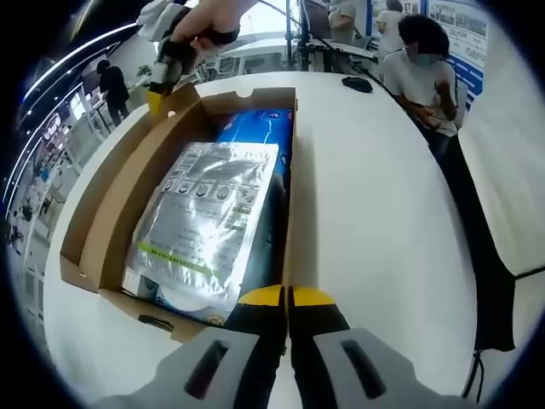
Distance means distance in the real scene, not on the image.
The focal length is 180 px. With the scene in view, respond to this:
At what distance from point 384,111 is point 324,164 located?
287 mm

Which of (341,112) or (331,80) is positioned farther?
(331,80)

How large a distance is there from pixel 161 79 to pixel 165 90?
0.022 m

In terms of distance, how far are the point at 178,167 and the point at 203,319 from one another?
0.154m

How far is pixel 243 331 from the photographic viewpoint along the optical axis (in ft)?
0.207

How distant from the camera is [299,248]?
0.188 metres

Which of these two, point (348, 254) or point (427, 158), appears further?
point (427, 158)

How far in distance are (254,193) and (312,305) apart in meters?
0.100

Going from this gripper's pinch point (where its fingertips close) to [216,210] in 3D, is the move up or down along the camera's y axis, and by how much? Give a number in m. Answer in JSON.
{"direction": "up", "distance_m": 0.048}

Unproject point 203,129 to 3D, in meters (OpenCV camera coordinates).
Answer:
(-0.125, -0.124, 0.245)

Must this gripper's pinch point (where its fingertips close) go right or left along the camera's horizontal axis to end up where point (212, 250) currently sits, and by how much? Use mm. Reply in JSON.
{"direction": "left", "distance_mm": 50}

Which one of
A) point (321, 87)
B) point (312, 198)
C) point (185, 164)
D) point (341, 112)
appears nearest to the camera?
point (185, 164)

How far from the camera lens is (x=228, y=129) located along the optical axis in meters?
0.212

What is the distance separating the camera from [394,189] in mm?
222

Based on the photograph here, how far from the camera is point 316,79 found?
1.579 feet

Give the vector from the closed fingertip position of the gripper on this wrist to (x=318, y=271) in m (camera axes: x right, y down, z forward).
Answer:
(0.038, 0.014, 0.048)

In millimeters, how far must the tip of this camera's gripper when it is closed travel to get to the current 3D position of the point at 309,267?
60

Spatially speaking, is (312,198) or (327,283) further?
(312,198)

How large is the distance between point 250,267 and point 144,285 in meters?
0.100

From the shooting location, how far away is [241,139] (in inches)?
7.74

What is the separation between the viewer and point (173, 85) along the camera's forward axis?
19.9 centimetres

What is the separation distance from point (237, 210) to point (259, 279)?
0.057 metres

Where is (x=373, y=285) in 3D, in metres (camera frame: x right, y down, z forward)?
(0.094, 0.080, 0.158)

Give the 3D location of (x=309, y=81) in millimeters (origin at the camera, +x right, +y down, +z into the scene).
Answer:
(85, -407, 471)

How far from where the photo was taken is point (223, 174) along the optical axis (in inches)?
6.42

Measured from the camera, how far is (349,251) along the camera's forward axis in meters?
0.181

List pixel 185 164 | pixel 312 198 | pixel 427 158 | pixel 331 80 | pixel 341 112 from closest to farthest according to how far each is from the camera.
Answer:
pixel 185 164
pixel 312 198
pixel 427 158
pixel 341 112
pixel 331 80
